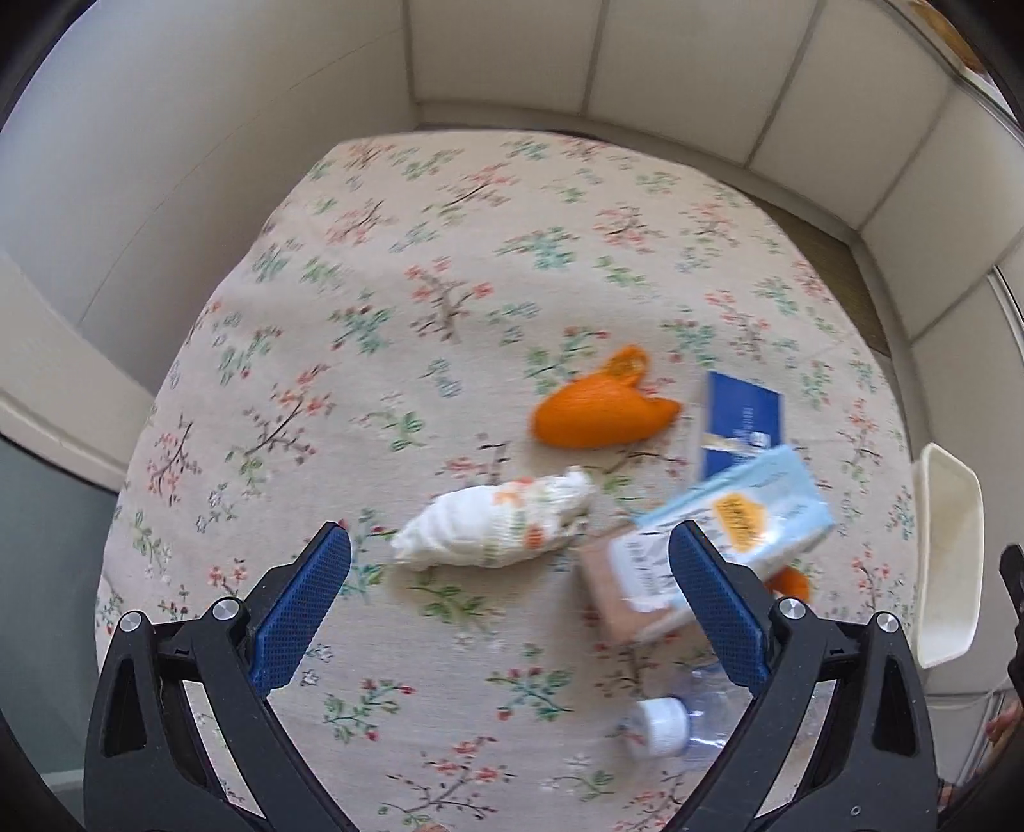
Input: Could you tell me whether the white tissue seen at x=513, y=521 would fit into a gap 0.08 meters wide?
Output: yes
Input: Say which is nearer to the lens: the white tissue seen at x=513, y=521 or the blue box seen at x=744, y=414.
Output: the white tissue
Input: So how long's the white tissue seen at x=513, y=521?
Output: 0.090 meters
Input: Judging from the image, how far is the white tissue seen at x=513, y=521 from the blue box seen at x=744, y=414?
Output: 0.144 meters
